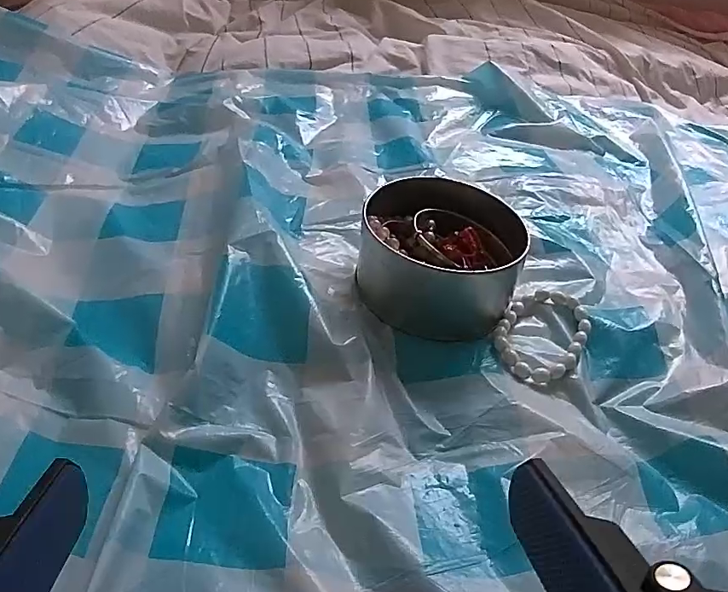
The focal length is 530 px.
<question>Check whether the distance from the camera to the spot at [561, 207] exceeds 20 centimetres. Return a boolean.</question>
<answer>true</answer>
<question>Which is nearer to the camera, would you say: the spot at [511, 559] or the spot at [169, 244]?</question>
<answer>the spot at [511, 559]</answer>
<question>distance camera the spot at [515, 419]</question>
<answer>24.3 centimetres</answer>
